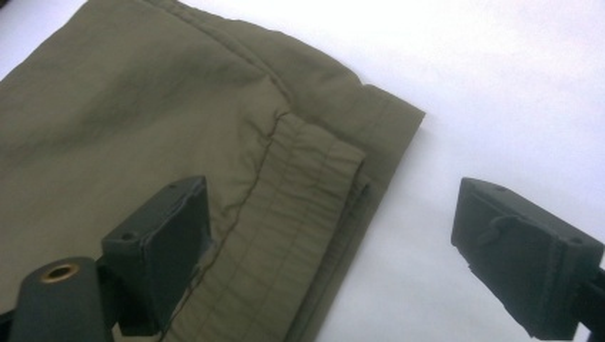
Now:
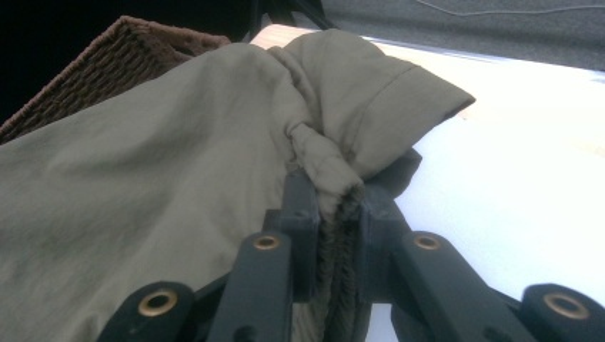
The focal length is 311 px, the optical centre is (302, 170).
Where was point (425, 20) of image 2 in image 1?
out of view
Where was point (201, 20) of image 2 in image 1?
out of view
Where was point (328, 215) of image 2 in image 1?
moved
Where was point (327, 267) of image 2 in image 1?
moved
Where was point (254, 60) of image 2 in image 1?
moved
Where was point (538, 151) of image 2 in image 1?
out of view
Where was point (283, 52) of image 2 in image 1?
moved
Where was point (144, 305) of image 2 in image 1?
on the gripper
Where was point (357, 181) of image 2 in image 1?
moved
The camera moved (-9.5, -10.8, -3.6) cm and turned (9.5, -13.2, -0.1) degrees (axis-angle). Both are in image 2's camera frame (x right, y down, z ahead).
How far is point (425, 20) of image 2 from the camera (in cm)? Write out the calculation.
Match in image 1: out of view, so can't triangulate
Depth ≈ 137.4 cm
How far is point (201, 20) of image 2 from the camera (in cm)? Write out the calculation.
Match in image 1: out of view, so can't triangulate
Depth ≈ 133.8 cm
